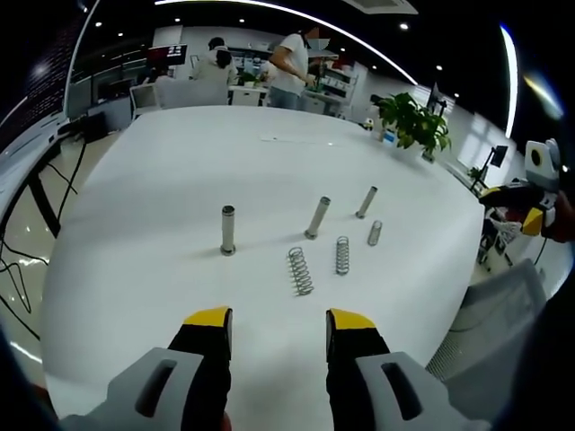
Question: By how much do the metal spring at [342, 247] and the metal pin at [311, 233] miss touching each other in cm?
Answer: 2.9 centimetres

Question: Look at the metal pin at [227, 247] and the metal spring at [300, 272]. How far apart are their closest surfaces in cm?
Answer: 6.1 centimetres

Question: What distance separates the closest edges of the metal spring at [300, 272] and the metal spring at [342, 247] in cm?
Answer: 3.5 centimetres

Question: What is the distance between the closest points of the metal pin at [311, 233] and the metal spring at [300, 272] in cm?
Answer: 2.2 centimetres

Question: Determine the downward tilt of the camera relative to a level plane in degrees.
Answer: 39°

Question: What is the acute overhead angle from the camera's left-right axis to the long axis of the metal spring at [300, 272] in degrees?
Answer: 80°

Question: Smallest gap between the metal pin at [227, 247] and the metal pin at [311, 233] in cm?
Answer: 9.1 centimetres

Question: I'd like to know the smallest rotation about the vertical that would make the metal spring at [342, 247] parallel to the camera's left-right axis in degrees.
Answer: 81°

